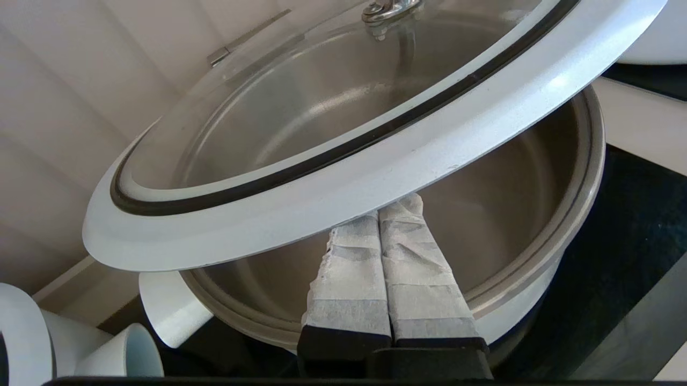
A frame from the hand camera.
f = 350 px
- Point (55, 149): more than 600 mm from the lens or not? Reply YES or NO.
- NO.
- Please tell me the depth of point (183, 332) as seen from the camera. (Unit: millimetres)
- 252 mm.
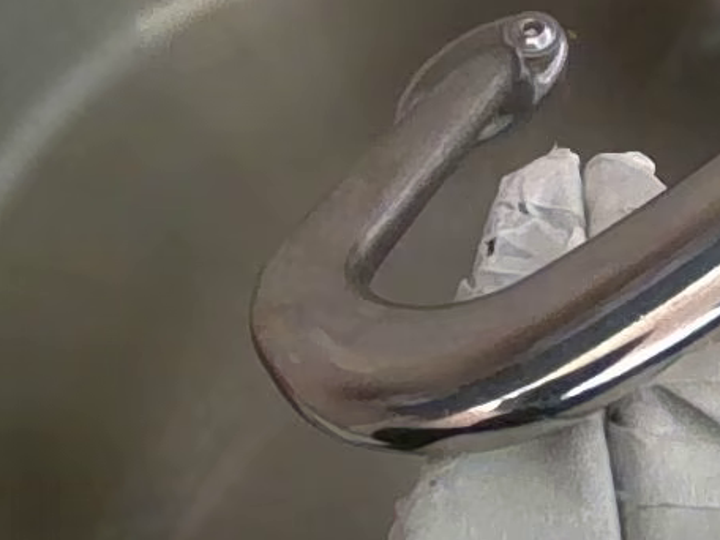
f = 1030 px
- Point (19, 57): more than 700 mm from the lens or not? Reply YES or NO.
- NO.
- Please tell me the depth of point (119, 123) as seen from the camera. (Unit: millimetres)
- 371 mm.
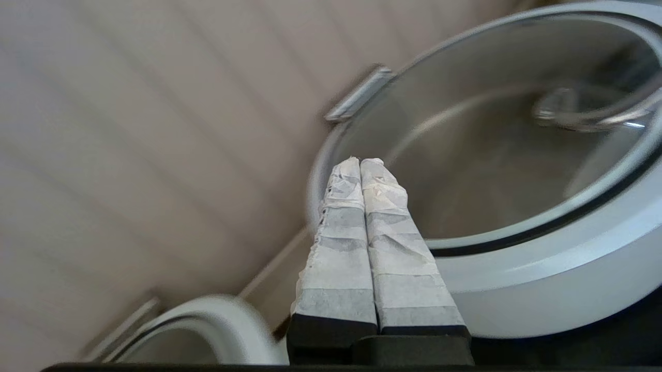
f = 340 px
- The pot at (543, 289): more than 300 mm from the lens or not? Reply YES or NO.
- NO.
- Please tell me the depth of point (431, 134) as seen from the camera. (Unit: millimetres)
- 440 mm.
